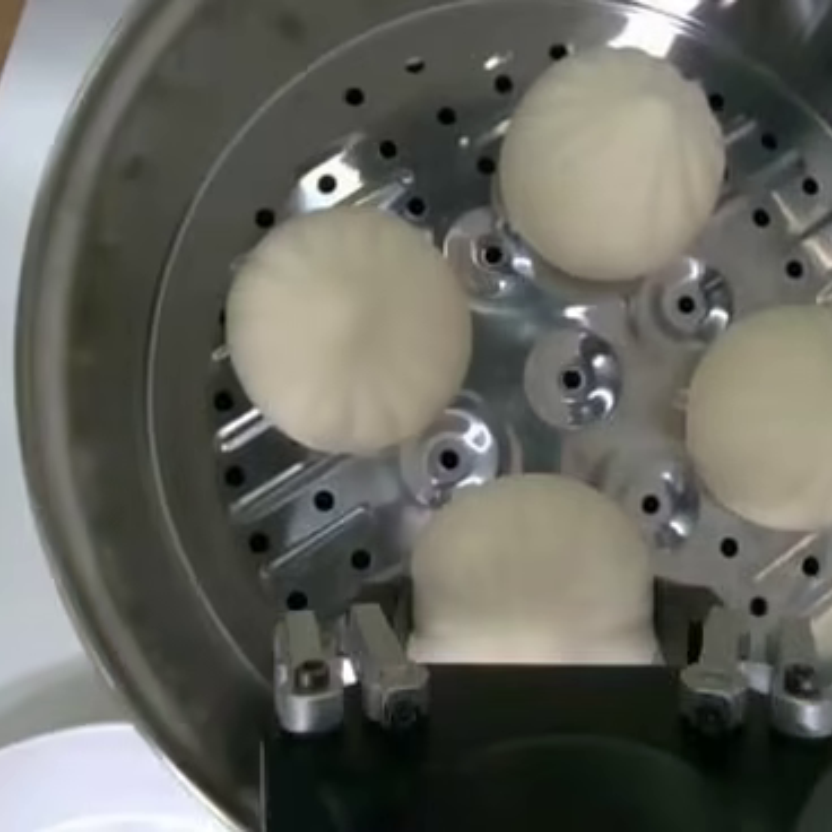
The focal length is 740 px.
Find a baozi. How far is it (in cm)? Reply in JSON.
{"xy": [349, 328], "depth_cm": 20.4}
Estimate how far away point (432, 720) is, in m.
0.150
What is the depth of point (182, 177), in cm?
22.6
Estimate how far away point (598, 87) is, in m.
0.223
